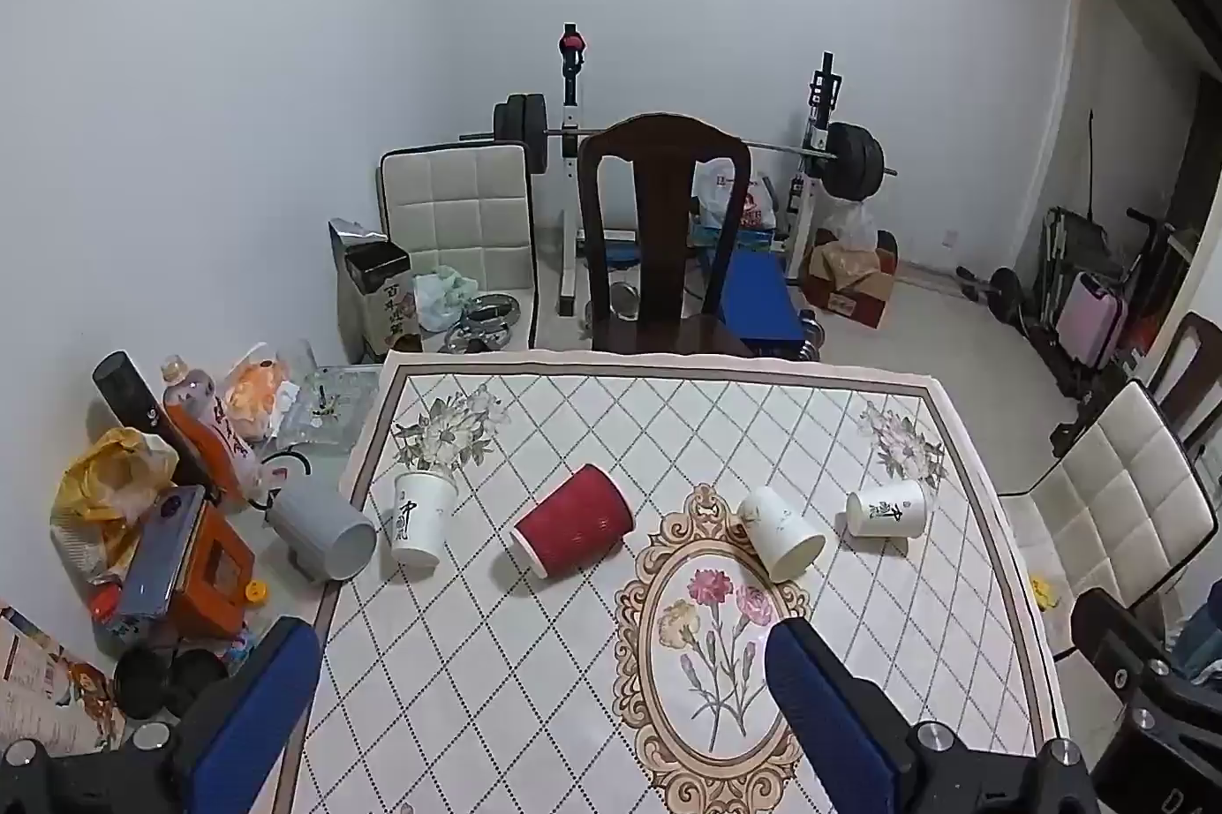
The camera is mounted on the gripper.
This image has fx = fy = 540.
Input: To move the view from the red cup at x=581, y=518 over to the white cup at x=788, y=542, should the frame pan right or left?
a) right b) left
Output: a)
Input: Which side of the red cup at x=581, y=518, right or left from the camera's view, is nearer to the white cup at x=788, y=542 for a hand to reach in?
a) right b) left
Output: a)
